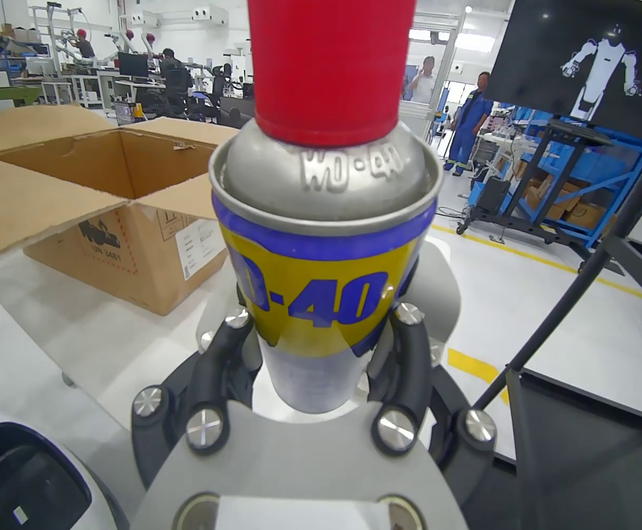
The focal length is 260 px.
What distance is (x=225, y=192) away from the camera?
0.199 feet

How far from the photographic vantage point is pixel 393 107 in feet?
0.182

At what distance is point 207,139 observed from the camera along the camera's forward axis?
0.433 metres

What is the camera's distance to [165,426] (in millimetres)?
65

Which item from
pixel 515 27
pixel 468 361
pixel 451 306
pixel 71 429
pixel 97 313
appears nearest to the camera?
pixel 451 306

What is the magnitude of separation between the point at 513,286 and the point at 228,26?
6219 mm

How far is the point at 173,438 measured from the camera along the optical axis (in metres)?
0.065

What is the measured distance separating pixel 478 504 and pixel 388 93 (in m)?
1.002

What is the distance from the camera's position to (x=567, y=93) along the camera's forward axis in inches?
63.60

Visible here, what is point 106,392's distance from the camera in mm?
237

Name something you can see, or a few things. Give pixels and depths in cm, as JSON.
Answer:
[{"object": "box", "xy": [103, 208], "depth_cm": 20.3}, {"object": "spray can", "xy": [321, 218], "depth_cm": 5.7}]

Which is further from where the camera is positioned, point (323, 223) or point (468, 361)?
point (468, 361)

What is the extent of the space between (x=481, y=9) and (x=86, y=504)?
6.717 meters

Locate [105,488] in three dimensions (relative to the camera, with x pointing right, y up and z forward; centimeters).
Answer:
(-39.7, -41.6, 42.2)

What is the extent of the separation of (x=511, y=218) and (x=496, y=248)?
17.38 inches

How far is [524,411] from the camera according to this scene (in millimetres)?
513

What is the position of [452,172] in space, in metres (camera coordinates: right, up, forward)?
(2.192, 1.563, 4.254)

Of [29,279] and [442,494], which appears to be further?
[29,279]
